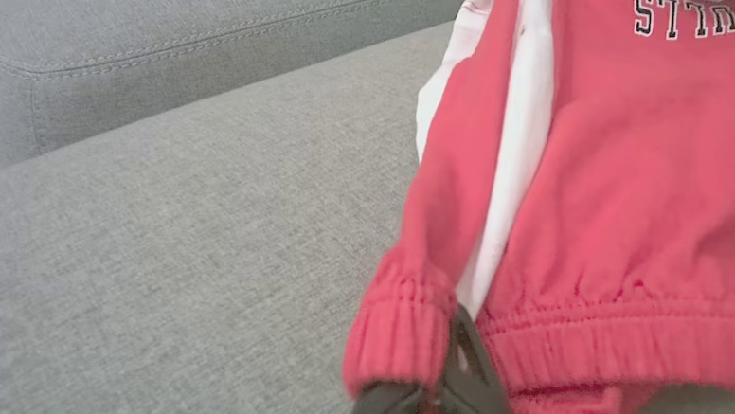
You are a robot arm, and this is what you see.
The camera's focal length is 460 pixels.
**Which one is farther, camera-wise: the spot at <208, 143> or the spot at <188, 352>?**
the spot at <208, 143>

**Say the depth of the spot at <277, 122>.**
about 20.5 centimetres

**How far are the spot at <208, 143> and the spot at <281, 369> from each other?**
about 10.8 centimetres

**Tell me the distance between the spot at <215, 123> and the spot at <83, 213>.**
about 6.2 centimetres

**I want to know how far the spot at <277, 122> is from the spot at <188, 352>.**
about 10.8 centimetres

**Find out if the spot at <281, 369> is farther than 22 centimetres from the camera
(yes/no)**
no

